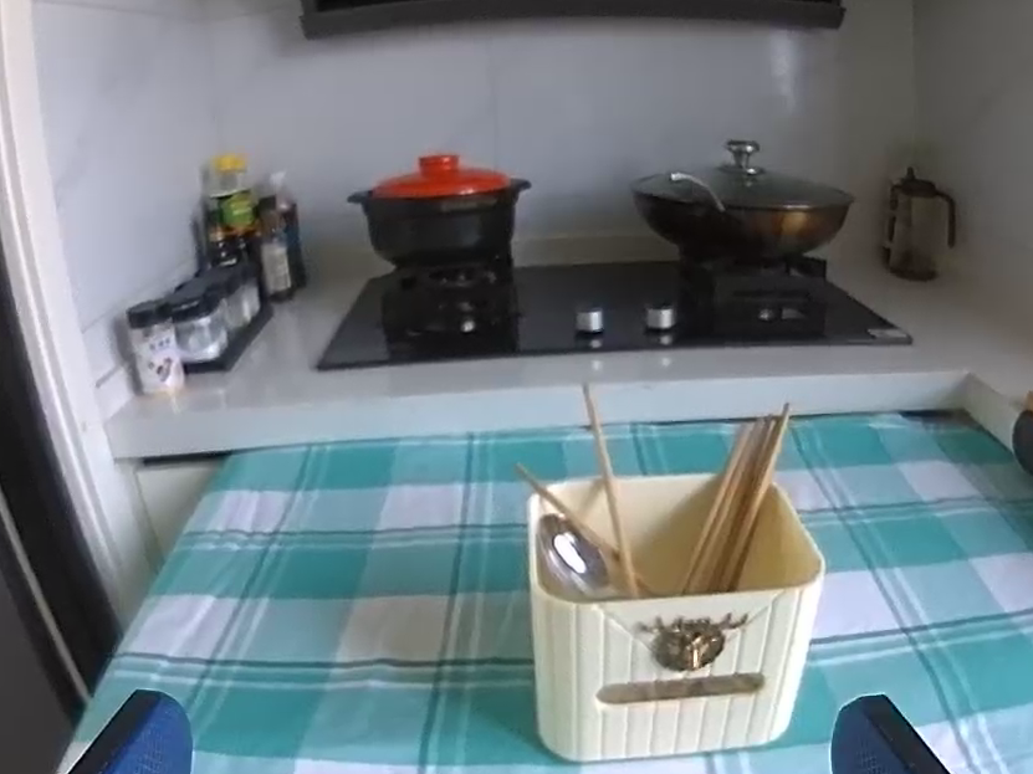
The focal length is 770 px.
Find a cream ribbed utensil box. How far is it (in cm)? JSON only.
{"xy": [669, 676], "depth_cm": 40.7}
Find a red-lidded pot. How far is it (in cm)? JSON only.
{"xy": [448, 210], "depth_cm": 94.0}
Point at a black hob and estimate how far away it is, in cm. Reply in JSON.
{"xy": [461, 311], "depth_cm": 100.2}
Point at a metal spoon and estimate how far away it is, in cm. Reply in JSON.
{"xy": [578, 569], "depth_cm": 47.6}
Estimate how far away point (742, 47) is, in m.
1.13
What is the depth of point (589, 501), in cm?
49.3
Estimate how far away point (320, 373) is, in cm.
88.7
